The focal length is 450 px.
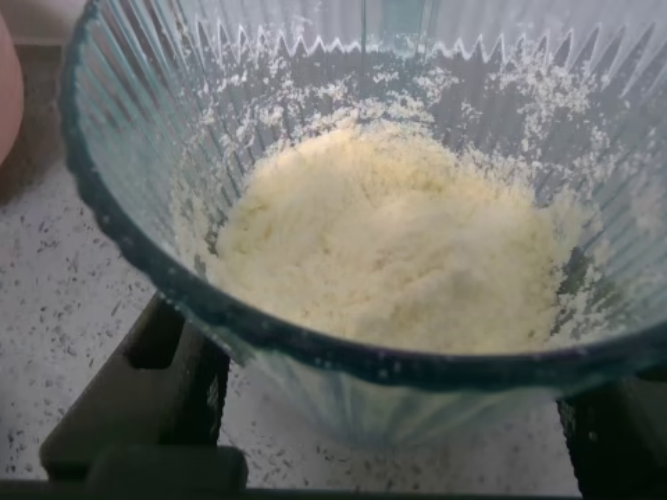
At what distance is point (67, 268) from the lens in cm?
21.1

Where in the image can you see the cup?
(434, 165)

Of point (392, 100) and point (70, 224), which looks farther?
point (70, 224)

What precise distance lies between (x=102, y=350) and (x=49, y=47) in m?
0.192

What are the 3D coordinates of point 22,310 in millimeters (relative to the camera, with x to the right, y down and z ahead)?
(-137, 27, 202)

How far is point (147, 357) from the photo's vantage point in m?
0.082

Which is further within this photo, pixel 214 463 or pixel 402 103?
pixel 402 103

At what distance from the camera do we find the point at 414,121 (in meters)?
0.136

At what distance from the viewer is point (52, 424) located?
7.17 inches

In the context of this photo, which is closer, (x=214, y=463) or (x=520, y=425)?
(x=214, y=463)

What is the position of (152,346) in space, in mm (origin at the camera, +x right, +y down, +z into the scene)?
(-34, 18, 84)

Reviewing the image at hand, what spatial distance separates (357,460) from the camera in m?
0.180

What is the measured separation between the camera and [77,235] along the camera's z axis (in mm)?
219

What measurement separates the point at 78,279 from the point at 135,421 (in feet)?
0.535

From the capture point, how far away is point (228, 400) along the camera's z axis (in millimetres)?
188

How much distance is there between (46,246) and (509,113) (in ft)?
0.686

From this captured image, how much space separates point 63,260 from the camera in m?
0.213

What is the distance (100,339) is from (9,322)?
41 millimetres
